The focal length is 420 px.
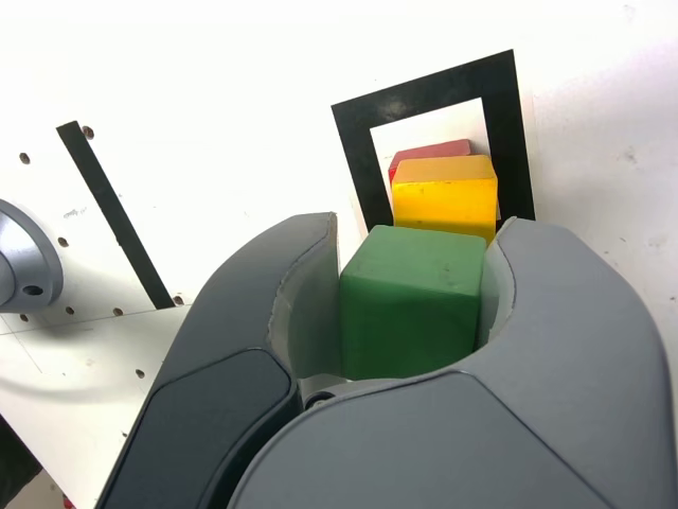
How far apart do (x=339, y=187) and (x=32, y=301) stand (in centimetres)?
28.2

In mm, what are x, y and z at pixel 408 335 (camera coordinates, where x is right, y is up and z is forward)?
(20, -22, 114)

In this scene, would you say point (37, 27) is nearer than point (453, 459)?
No

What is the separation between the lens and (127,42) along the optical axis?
24.5 cm

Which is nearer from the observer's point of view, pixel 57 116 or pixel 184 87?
pixel 184 87

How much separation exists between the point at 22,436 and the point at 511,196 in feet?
1.89

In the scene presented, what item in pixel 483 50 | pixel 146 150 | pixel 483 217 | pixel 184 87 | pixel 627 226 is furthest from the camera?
pixel 146 150

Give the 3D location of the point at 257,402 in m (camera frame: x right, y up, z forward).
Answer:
(-0.012, -0.023, 0.066)

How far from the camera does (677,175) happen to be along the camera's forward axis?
8.33 inches

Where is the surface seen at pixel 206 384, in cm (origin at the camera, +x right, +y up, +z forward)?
(-2.2, -2.2, 6.9)

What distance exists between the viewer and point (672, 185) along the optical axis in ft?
0.70

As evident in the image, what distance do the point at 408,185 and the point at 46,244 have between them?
30.6 centimetres

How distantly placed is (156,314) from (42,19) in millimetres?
214

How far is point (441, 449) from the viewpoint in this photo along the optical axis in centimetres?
5.3

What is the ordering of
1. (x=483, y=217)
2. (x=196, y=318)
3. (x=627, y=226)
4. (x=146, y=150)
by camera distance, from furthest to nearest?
(x=146, y=150), (x=627, y=226), (x=483, y=217), (x=196, y=318)

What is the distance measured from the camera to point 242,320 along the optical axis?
0.264 ft

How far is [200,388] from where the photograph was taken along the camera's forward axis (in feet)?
0.23

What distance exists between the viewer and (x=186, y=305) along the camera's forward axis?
32.7 centimetres

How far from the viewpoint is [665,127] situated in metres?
0.20

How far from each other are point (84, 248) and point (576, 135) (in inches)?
13.70

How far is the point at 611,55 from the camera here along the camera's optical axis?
7.72 inches

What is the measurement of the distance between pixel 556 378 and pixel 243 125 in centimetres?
23.3

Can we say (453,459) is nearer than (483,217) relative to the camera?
Yes
